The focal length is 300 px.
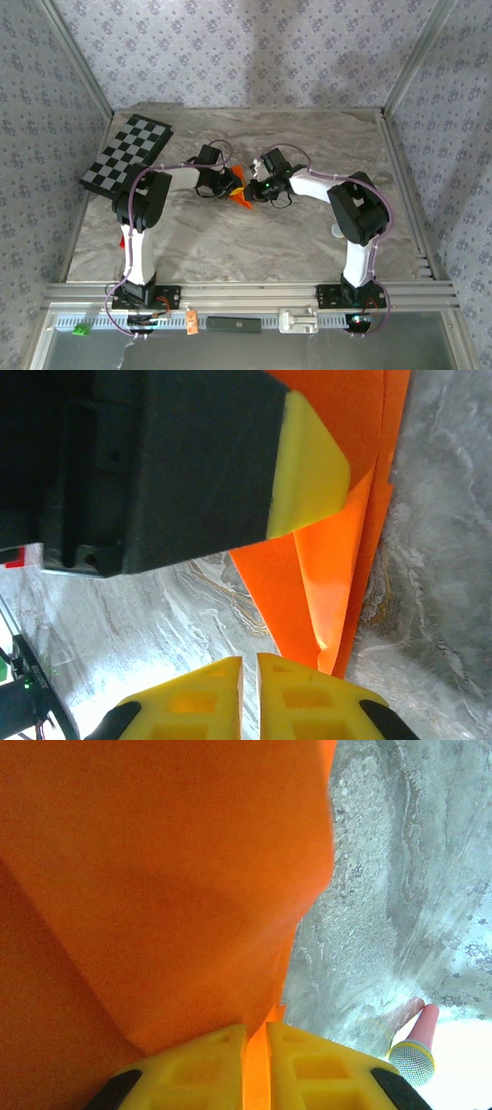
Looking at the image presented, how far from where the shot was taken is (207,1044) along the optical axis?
2.94 inches

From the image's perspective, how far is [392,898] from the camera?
0.154 metres

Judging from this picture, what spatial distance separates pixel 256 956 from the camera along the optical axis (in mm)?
82

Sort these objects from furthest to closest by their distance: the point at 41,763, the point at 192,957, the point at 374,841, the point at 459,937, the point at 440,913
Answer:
the point at 459,937, the point at 440,913, the point at 374,841, the point at 192,957, the point at 41,763

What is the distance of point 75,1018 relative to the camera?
51 millimetres

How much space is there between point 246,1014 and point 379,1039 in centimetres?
25.6

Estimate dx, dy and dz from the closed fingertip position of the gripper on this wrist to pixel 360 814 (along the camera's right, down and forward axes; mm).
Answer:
(35, -71, 6)

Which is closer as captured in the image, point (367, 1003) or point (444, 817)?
point (444, 817)

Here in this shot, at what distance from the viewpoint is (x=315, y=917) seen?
0.336ft

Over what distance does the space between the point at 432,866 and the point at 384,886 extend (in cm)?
7.4

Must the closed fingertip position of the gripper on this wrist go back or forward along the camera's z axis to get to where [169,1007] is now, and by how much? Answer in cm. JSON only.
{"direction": "back", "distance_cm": 2.8}

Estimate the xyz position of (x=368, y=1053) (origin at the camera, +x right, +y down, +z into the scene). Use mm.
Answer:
(110, 118, 276)

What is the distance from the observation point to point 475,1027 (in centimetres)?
56.2

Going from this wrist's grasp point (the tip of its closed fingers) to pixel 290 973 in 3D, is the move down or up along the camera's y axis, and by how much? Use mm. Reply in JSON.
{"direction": "up", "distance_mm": 18}

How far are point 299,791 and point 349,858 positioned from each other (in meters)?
0.044

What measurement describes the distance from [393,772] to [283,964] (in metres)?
0.076

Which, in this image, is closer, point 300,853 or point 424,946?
point 300,853

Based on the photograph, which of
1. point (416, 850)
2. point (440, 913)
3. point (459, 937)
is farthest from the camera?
point (459, 937)

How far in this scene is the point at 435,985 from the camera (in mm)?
488

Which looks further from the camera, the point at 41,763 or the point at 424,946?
the point at 424,946

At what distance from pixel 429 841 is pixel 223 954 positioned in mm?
151

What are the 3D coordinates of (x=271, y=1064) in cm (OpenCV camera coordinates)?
(0.5, 3.0, 6.5)

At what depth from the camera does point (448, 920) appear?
0.323 metres

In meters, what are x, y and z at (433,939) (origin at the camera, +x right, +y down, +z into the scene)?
(0.182, 0.014, 0.297)

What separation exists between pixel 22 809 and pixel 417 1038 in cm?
45.1

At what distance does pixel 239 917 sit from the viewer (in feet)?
0.225

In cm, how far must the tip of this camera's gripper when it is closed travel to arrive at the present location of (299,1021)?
4.0
